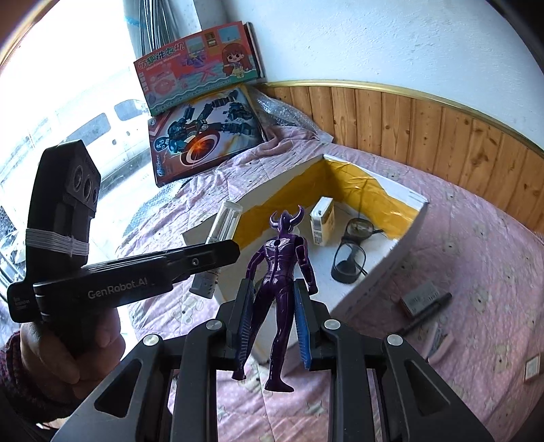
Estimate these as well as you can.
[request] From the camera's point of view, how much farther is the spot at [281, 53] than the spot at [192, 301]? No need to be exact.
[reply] 26 centimetres
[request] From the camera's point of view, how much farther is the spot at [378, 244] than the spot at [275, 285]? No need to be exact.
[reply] 23 centimetres
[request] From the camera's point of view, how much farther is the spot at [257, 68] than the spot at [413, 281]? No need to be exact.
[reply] 42 centimetres
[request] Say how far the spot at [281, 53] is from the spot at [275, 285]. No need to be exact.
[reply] 83 centimetres
